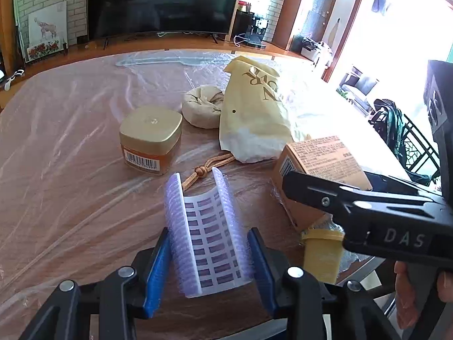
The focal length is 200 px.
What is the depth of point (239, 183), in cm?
16.5
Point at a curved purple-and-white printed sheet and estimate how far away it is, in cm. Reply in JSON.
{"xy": [206, 231], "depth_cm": 10.0}
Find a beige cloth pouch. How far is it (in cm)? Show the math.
Position in the image: (203, 109)
Edge pixels: (181, 102), (221, 109)
Span in the image = √((221 − 181)² + (109 − 102)²) = 41 px
Physical span ≈ 3.9 cm
Distance = focal length × physical span ÷ span in the image = 200 × 3.9 ÷ 41 = 19.0 cm
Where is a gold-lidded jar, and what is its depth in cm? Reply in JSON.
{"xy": [150, 141], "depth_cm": 13.1}
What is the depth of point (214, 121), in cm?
19.2
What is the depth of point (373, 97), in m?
1.859
